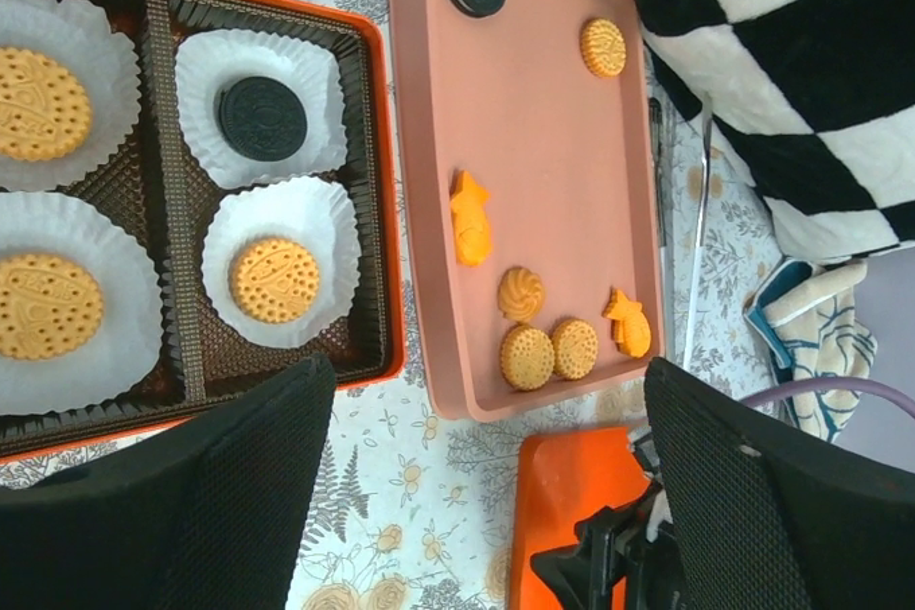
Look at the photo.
(1) Which way should the end effector shift to line up with the black cookie at 260,112, left or right?
Solution: Left.
(2) How much lateral travel brings the tool tip in line with the pink tray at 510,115 in inches?
Solution: Right by 0.4 inches.
(3) Suppose you drive the end effector forward by 3 inches. Would you still come up short of the black cookie at 260,112?
Solution: Yes.
(4) gripper has to go left to reach the fish-shaped cookie at 470,195?
Solution: Yes.
